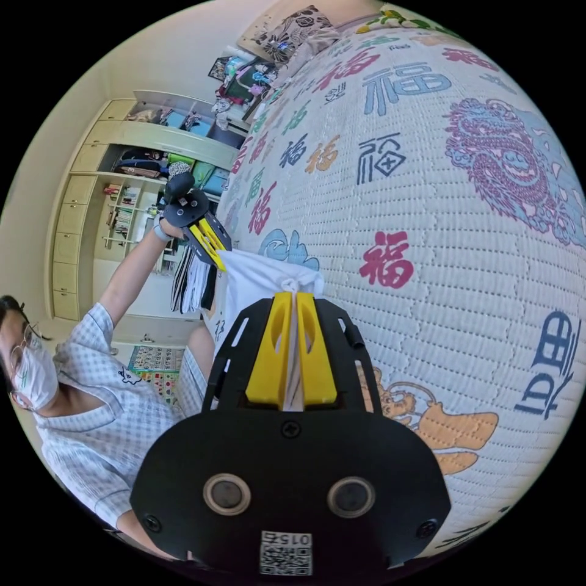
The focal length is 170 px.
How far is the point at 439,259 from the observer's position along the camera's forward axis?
3.22 inches

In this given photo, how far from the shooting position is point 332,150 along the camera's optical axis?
6.23 inches

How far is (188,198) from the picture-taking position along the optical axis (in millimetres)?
232

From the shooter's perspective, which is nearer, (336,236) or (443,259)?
(443,259)

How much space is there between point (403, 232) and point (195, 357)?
61.7 cm

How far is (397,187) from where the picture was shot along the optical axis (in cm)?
10.3

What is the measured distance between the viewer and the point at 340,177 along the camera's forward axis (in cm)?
14.8

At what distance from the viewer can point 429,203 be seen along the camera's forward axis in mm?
84

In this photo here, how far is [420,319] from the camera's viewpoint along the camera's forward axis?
90mm

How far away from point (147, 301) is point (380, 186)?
2.89 m

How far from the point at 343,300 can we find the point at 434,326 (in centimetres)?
7.4

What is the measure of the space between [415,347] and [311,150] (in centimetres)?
26.5

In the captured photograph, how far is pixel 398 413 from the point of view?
0.09 metres

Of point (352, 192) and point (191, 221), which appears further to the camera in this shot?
point (191, 221)

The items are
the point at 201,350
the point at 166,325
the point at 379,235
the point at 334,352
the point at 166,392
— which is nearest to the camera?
the point at 334,352

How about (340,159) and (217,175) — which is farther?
(217,175)

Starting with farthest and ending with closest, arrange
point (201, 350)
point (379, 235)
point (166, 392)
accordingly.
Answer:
point (166, 392) > point (201, 350) > point (379, 235)

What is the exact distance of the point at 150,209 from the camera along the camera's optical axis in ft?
5.36

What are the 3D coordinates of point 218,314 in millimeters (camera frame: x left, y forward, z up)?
(210, 456, -48)

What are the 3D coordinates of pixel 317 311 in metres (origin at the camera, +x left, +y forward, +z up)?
(-0.015, 0.102, -0.009)

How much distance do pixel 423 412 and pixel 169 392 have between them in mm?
1636

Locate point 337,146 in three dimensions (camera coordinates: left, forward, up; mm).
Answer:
(-53, 153, 177)

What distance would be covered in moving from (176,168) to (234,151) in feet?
2.50
